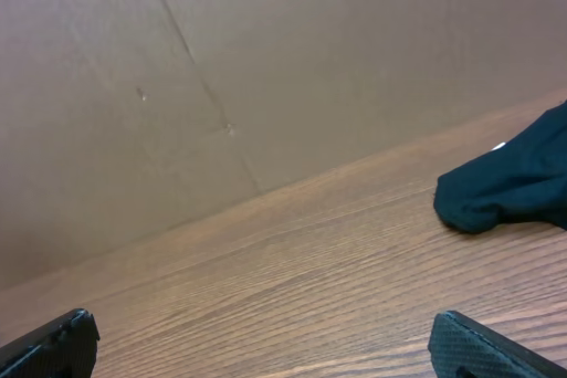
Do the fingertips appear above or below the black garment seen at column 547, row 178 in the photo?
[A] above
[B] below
[B]
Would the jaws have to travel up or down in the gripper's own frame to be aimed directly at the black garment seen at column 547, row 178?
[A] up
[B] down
[B]
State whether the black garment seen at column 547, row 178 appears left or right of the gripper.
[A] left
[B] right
[B]
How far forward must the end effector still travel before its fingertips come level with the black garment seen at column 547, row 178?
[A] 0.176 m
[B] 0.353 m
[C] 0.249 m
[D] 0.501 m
[C]
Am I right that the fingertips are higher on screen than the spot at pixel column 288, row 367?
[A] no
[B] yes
[B]
